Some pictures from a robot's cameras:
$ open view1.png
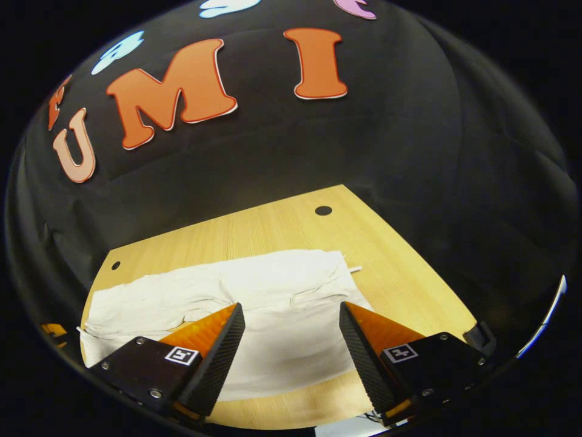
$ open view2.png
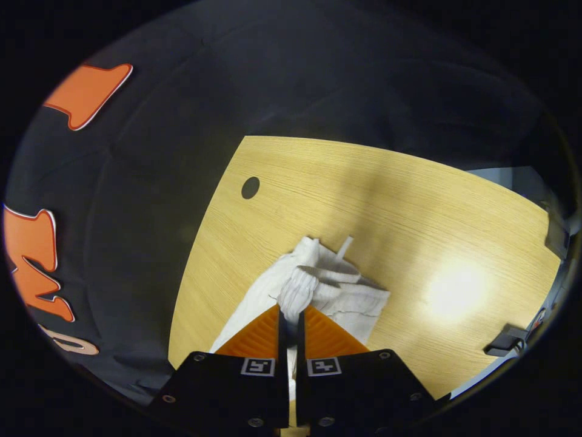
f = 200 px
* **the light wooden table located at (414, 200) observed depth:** 210 mm
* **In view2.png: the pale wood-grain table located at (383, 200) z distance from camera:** 232 mm
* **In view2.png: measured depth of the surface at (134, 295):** 351 mm
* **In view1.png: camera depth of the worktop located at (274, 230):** 548 mm
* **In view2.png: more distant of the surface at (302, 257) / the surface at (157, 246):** The surface at (157, 246)
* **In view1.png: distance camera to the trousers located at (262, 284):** 395 mm
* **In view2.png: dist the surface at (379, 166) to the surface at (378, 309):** 203 mm
